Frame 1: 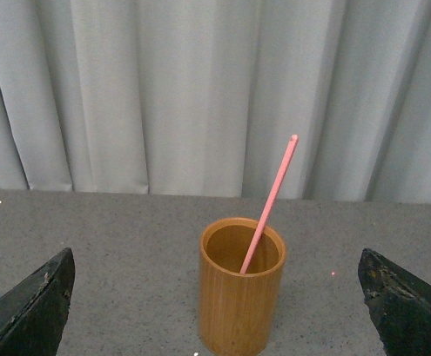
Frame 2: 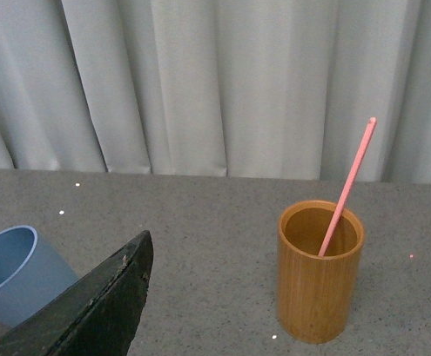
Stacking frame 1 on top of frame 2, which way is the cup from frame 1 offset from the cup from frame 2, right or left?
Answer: Left
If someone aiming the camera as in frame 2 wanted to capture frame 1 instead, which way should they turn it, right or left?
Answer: Right
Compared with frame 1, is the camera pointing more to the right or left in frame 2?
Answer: Left
